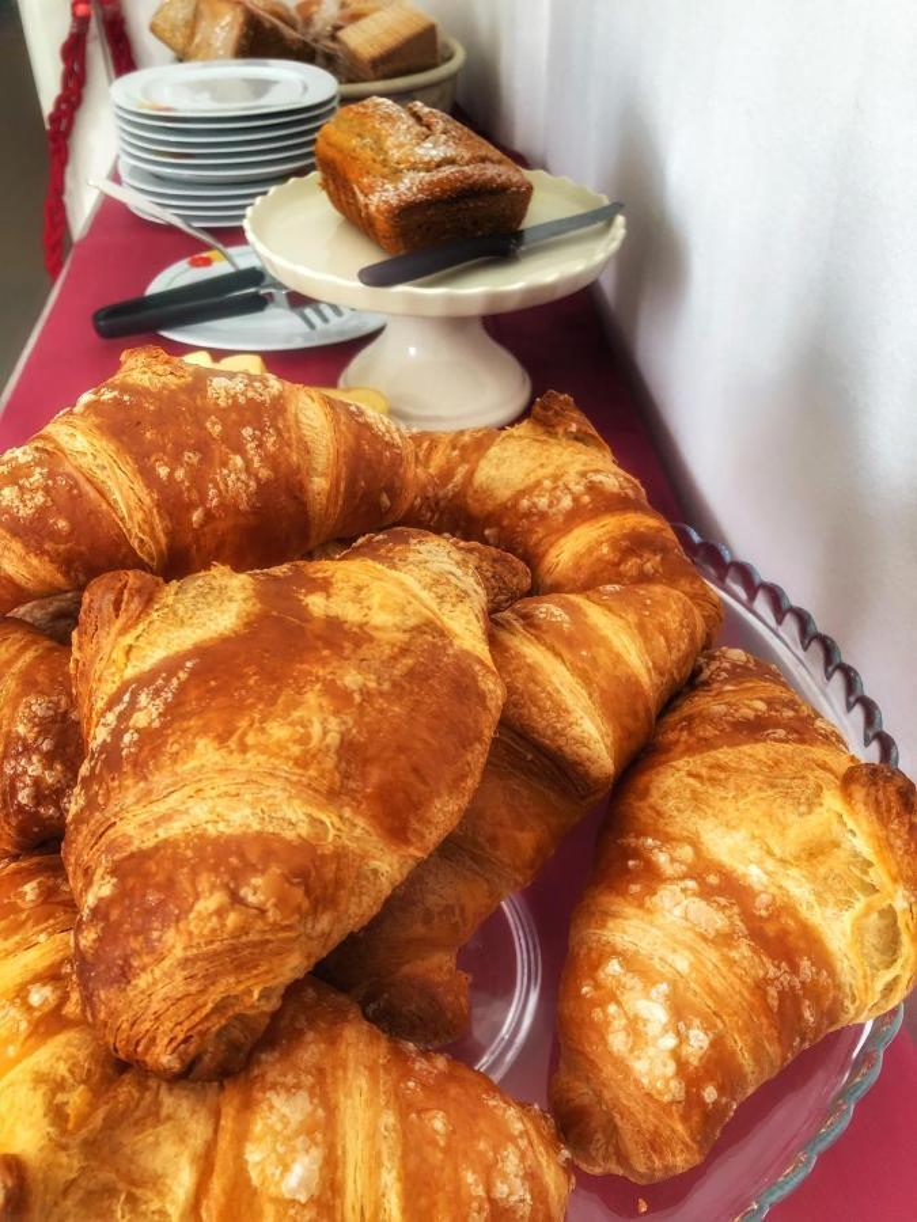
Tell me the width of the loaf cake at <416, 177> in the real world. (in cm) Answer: 10.6
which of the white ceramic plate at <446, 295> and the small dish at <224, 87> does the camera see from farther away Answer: small dish
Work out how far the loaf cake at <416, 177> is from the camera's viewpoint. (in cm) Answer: 102.3
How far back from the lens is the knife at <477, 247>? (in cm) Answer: 101.8
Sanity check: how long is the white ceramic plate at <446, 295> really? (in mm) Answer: 251
